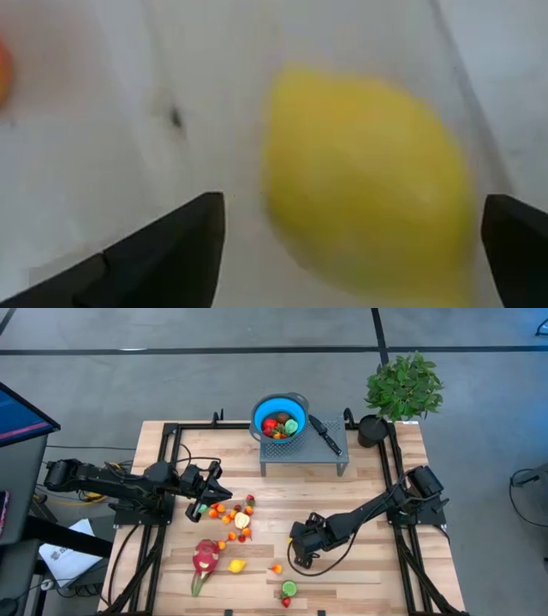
Depth comparison between the spot at <62, 293> and the spot at <495, 235>: which is farther?
Answer: spot at <495, 235>
How far away from the viewer does the yellow lemon at pixel <369, 192> sit? Answer in inches. Leave out the unit.
Answer: 4.4
Estimate how far from the lens the spot at <270, 9> is. Answer in inches. Leave out the unit.
Answer: 5.2
